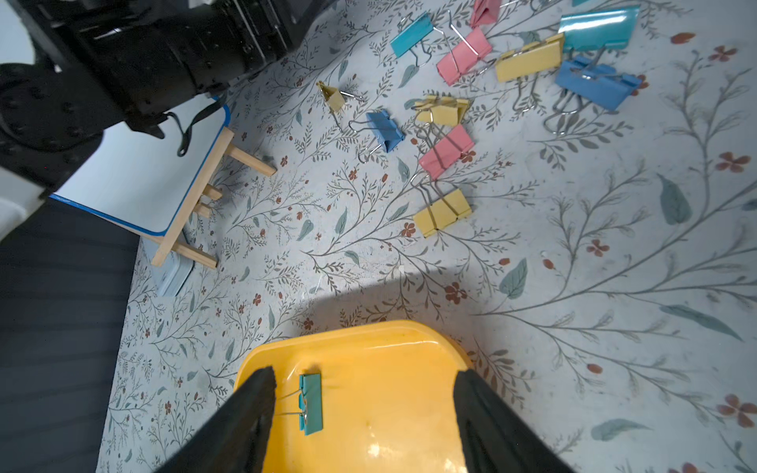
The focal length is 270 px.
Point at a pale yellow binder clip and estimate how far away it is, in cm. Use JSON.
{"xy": [442, 110], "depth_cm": 27.2}
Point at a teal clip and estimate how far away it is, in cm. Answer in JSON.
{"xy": [595, 30], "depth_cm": 22.0}
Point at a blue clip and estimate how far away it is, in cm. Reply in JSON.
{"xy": [597, 82], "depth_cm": 20.5}
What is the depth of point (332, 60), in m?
0.412
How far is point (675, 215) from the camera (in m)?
0.181
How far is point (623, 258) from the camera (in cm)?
19.0
